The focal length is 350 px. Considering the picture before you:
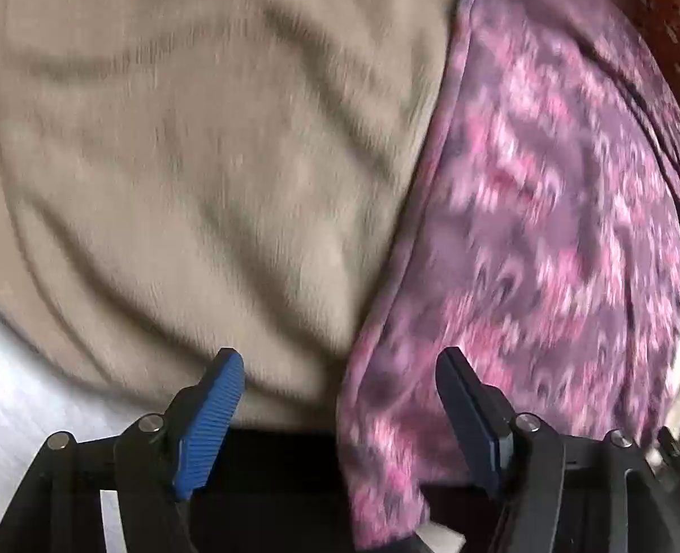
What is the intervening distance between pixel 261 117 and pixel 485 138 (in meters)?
0.108

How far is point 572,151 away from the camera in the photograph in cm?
17.7

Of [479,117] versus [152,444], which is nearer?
[152,444]

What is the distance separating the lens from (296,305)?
0.451ft

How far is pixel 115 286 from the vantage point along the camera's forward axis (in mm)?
121

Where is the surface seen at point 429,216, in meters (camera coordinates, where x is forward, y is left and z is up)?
(0.142, -0.038, 0.025)

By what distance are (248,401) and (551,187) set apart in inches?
7.57

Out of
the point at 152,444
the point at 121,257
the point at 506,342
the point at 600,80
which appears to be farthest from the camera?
the point at 600,80

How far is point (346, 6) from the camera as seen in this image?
0.144m

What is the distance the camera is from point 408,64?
0.151 m

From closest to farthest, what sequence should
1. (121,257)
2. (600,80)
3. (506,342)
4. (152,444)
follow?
(152,444), (121,257), (506,342), (600,80)

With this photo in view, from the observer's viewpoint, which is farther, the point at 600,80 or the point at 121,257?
the point at 600,80

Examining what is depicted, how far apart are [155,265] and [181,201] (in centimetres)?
2.8

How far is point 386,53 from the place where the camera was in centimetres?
14.8

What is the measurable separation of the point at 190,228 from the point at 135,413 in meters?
0.087

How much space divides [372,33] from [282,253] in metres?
0.123

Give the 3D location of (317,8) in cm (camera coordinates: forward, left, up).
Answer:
(13.9, 1.2, 13.7)

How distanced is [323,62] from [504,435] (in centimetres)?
16.1

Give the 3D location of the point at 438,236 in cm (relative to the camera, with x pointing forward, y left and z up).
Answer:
(14.2, -4.1, 1.7)

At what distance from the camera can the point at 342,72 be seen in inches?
5.57

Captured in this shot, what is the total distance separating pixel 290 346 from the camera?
5.51 inches

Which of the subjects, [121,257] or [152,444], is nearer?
[152,444]

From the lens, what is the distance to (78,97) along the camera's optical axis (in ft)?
0.367
